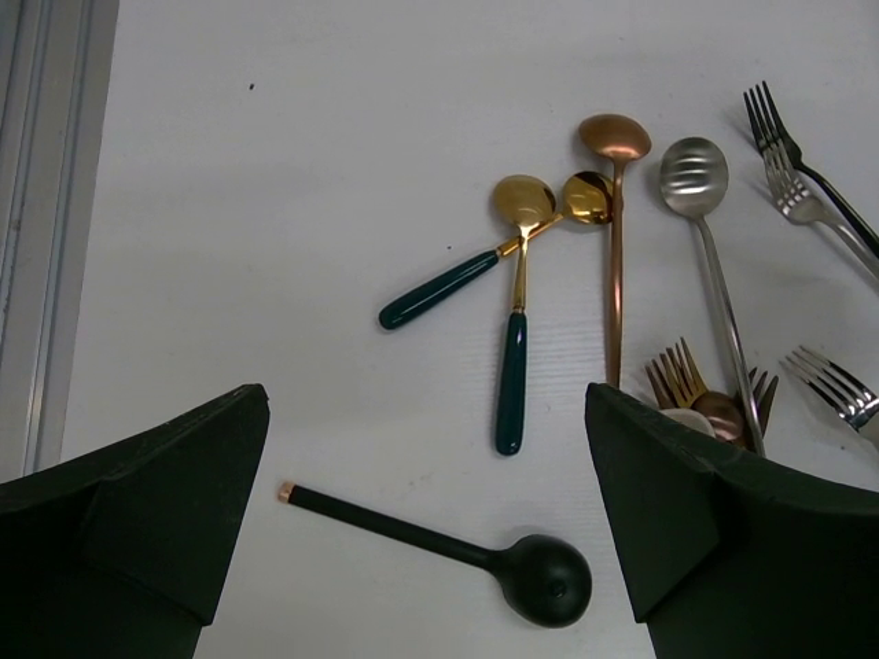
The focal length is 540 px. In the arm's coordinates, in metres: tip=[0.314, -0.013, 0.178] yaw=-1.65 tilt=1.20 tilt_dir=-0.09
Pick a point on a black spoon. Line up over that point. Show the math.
Black spoon: pixel (544, 577)
Spot straight below the gripper: (422, 454)
Offset right in the picture ≈ 0.063 m
Offset up in the picture ≈ -0.064 m
Picture right, in the arm's axes = (cos(yaw), sin(yaw)) = (cos(-1.65), sin(-1.65)) = (-0.079, -0.997)
Picture up, in the arm's axes = (-sin(yaw), cos(yaw)) = (0.997, -0.079)
Move = offset right × picture right + offset up × picture up = 0.063 × (-0.079, -0.997) + (-0.064) × (0.997, -0.079) = (-0.069, -0.058) m
New position = tip + move = (0.314, -0.013) + (-0.069, -0.058) = (0.245, -0.071) m
Length of the move = √((-0.069)² + (-0.058)²) = 0.090 m
Lined up before the move (within 0.02 m)? 0.090 ≥ 0.02, so no
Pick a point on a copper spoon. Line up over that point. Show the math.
Copper spoon: pixel (618, 137)
Spot straight below the gripper: (422, 454)
Offset right in the picture ≈ 0.127 m
Offset up in the picture ≈ 0.203 m
Picture right, in the arm's axes = (cos(yaw), sin(yaw)) = (cos(-1.65), sin(-1.65)) = (-0.079, -0.997)
Picture up, in the arm's axes = (-sin(yaw), cos(yaw)) = (0.997, -0.079)
Move = offset right × picture right + offset up × picture up = 0.127 × (-0.079, -0.997) + 0.203 × (0.997, -0.079) = (0.192, -0.143) m
New position = tip + move = (0.314, -0.013) + (0.192, -0.143) = (0.506, -0.156) m
Length of the move = √(0.192² + (-0.143)²) = 0.239 m
Lined up before the move (within 0.02 m)? 0.239 ≥ 0.02, so no
